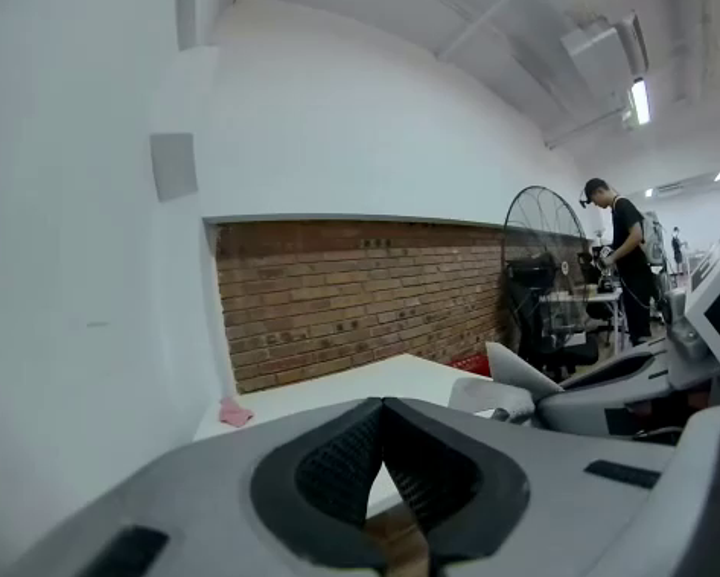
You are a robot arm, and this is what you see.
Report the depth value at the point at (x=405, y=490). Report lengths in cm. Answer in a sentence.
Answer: The camera sees the point at (x=405, y=490) at a depth of 8.1 centimeters.
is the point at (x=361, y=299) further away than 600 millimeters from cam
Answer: yes
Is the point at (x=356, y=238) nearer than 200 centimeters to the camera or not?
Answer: yes
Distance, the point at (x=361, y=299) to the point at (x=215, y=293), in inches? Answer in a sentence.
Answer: Measured point to point, the point at (x=361, y=299) and the point at (x=215, y=293) are 26.6 inches apart.
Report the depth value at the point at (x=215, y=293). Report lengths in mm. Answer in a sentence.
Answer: From the lens, the point at (x=215, y=293) is about 877 millimeters away.
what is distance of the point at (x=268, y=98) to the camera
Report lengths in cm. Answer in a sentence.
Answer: Seen from the camera, the point at (x=268, y=98) lies at a depth of 87.7 centimeters.
